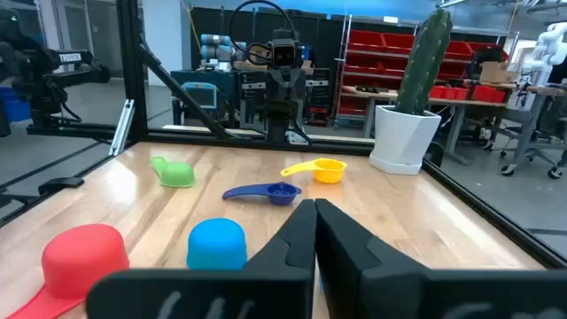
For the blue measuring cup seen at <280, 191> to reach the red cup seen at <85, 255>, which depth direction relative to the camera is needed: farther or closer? Closer.
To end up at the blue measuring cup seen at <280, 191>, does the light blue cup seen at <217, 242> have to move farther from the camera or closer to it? Farther.
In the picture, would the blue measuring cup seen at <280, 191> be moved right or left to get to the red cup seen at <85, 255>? Left.
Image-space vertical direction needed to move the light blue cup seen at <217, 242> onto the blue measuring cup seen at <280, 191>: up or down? Up.
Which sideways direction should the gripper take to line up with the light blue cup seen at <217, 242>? Left.
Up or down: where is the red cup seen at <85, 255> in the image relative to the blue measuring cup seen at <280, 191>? Down.
